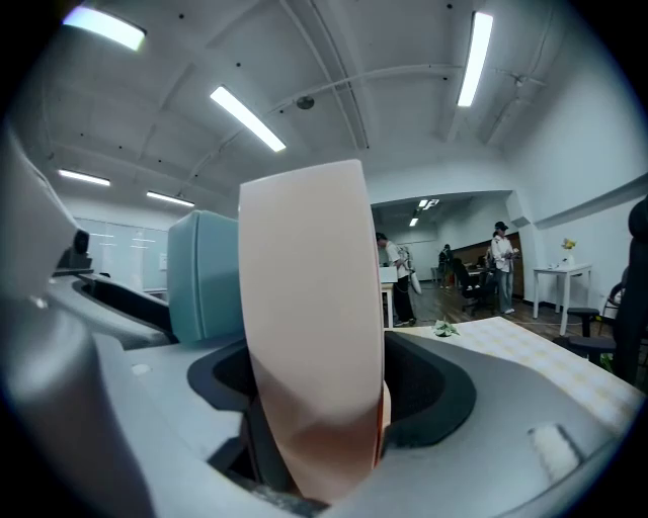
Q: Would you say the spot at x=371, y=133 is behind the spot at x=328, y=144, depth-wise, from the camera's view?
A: nope
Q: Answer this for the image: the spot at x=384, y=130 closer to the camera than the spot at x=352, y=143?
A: yep
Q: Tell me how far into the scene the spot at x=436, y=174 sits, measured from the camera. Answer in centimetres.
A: The depth is 210 cm.
